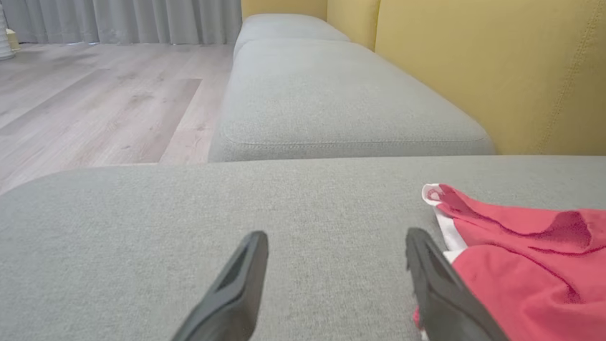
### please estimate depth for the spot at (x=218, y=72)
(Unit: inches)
101.5 inches from the camera.

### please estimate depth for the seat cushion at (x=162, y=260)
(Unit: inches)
11.2 inches from the camera.

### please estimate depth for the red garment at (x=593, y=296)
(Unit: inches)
6.9 inches from the camera.

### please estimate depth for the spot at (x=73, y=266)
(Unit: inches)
11.2 inches from the camera.

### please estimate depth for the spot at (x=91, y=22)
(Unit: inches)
137.3 inches from the camera.

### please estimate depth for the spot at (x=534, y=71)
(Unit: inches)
25.2 inches from the camera.

